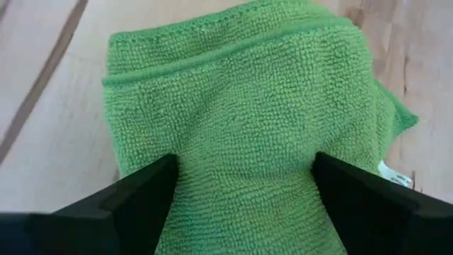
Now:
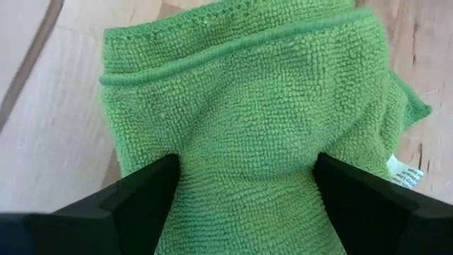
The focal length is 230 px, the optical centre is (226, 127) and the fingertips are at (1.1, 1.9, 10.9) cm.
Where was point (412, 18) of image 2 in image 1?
[402, 52]
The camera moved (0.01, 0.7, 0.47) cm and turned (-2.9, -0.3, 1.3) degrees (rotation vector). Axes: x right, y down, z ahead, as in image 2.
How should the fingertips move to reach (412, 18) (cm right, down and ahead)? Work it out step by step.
In image 1: (402, 52)
Lens distortion: small
With the camera's turn undone = (402, 52) rotated by (2.9, 0.3, -1.3) degrees = (405, 34)
Parallax in y = 34 − 18 = 16 px
Pixels from centre = 34 − 127 = -93 px
Depth = (focal length × move down − pixels from centre × move ahead) / parallax = (230 × 0.7 − (-93) × 0.47) / 16 = (161 − (-43.71)) / 16 = 204.71 / 16 = 12.8 cm
Right of the camera ≈ 10.5 cm
Down from the camera ≈ -6.1 cm
Offset = (right, down, depth) − fingertips = (10.5, -6.1, 12.8) − (1.1, 1.9, 10.9) = (9.4, -8.0, 1.9) cm
Between the fingers? no
